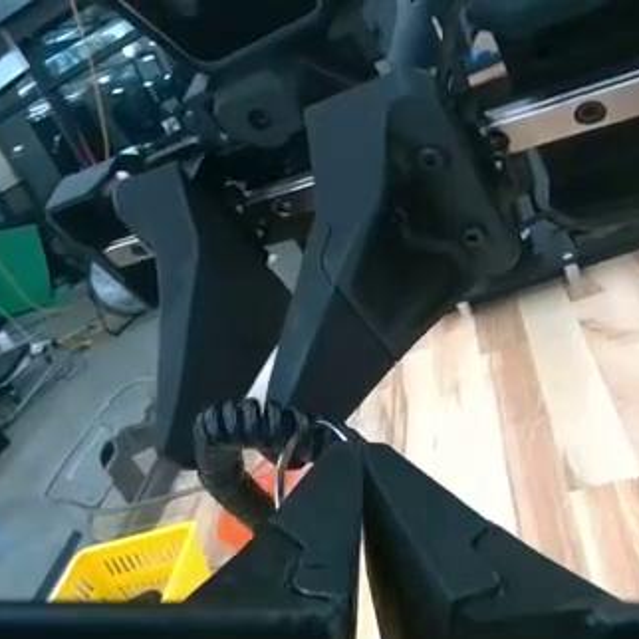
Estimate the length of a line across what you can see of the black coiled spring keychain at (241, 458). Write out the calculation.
Actual size ≈ 2.6 cm
Endpoints: (208, 489), (296, 409)
Size in pixels = sqrt((296 - 208)^2 + (489 - 409)^2) = 119 px
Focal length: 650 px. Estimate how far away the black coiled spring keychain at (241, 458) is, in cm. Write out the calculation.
Distance = focal length * actual size / size in pixels = 650 * 2.6 / 119 = 14.2 cm
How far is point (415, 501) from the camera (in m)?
0.082
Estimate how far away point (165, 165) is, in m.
0.181
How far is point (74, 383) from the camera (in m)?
4.289
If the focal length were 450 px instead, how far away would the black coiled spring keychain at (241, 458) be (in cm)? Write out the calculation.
Distance = focal length * actual size / size in pixels = 450 * 2.6 / 119 = 9.8 cm
